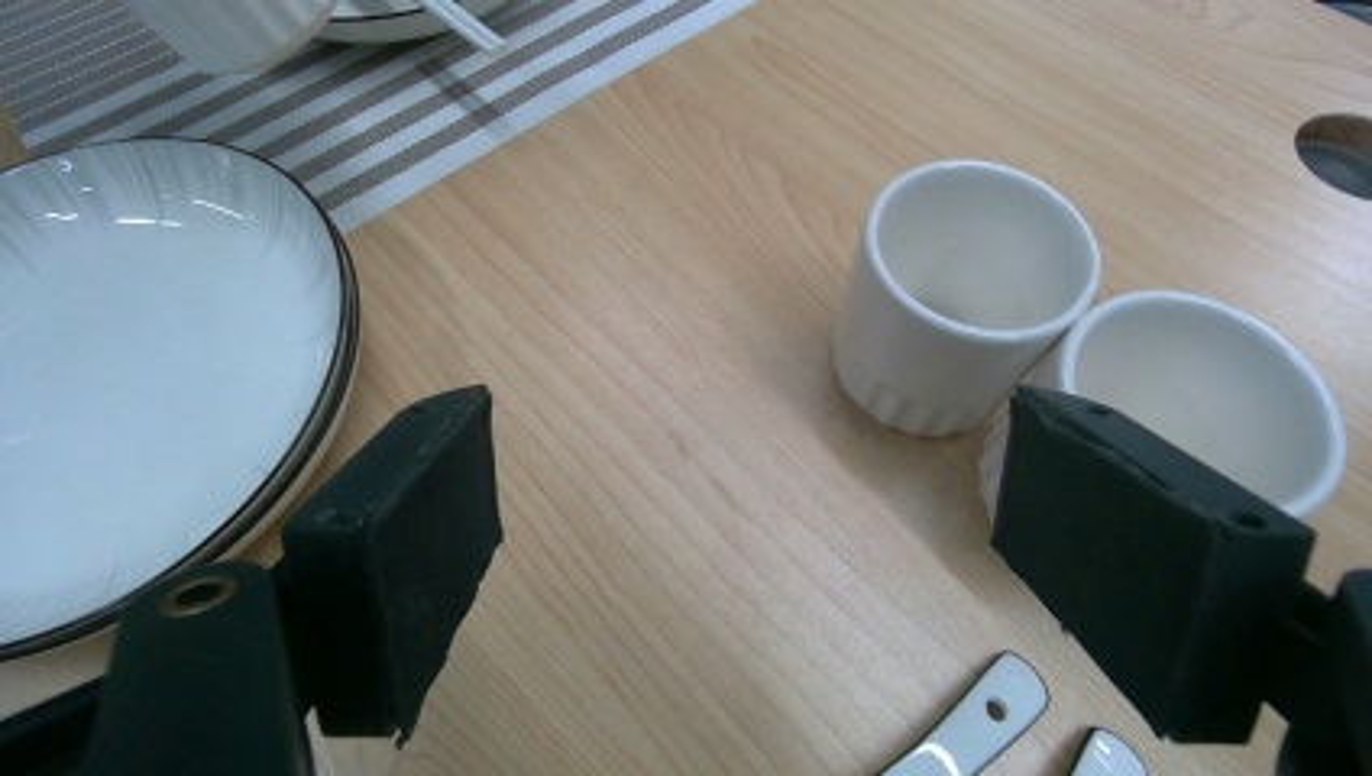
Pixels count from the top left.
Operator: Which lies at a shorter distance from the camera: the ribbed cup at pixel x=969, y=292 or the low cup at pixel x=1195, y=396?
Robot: The low cup
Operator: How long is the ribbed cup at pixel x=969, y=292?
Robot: 8.3 centimeters
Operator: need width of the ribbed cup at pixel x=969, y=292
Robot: 5.8 centimeters
